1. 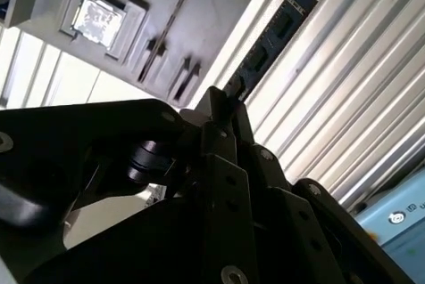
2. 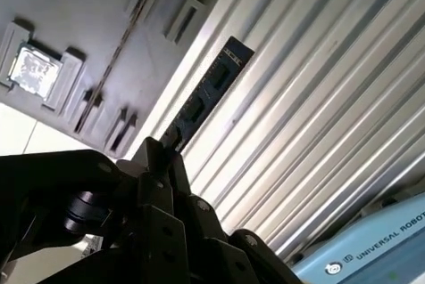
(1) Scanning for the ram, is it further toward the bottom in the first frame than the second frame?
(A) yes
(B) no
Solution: B
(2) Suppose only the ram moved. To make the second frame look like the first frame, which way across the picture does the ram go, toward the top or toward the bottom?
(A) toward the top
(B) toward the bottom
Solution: A
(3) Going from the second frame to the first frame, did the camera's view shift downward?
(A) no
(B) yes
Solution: B
